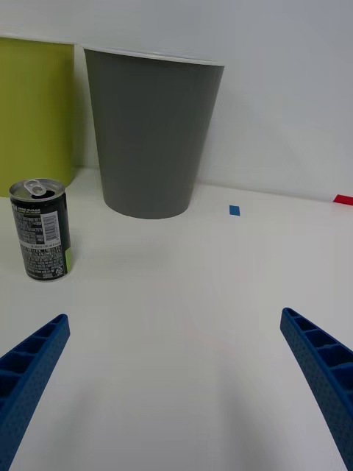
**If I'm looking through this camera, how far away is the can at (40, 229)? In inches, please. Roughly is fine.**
~11 in

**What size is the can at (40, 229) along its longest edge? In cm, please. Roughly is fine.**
~11 cm

